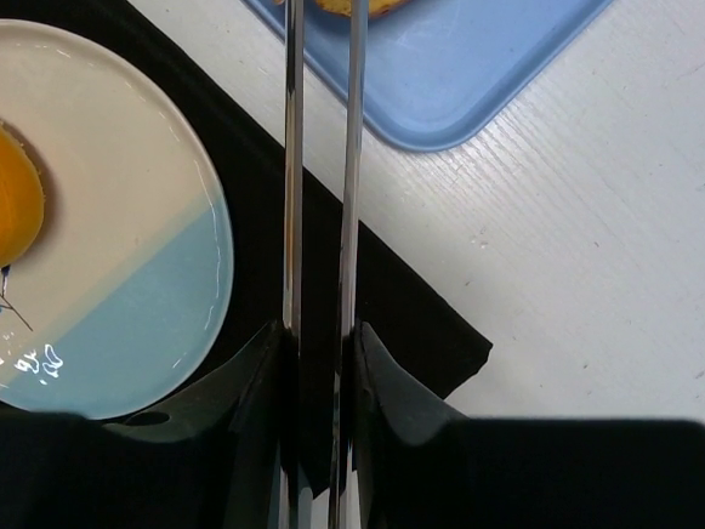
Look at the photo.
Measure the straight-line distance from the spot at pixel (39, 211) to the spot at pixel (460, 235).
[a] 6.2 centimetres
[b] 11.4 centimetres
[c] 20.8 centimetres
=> [c]
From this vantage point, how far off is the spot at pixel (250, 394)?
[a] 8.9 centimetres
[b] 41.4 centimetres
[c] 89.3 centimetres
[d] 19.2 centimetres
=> [a]
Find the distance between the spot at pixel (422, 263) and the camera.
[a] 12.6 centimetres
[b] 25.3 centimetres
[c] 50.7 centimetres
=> [b]
